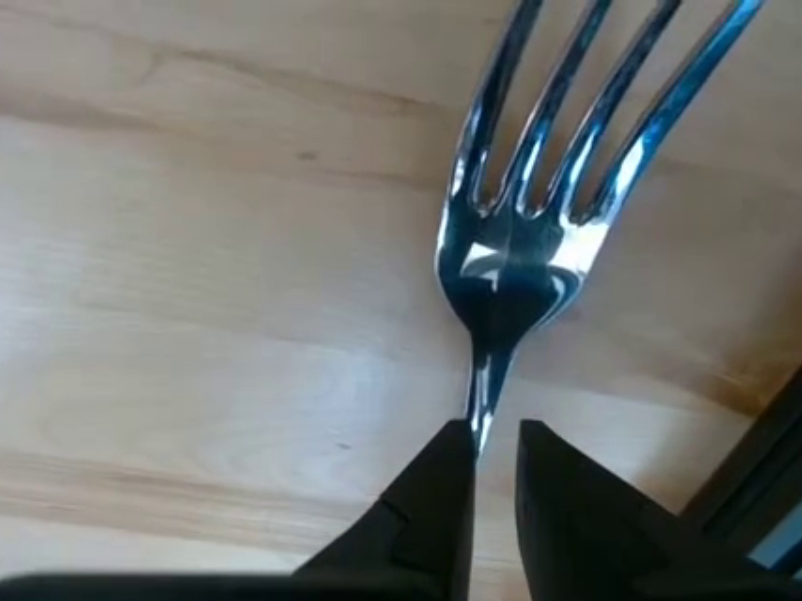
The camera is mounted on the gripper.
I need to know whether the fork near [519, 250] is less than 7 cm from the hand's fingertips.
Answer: yes
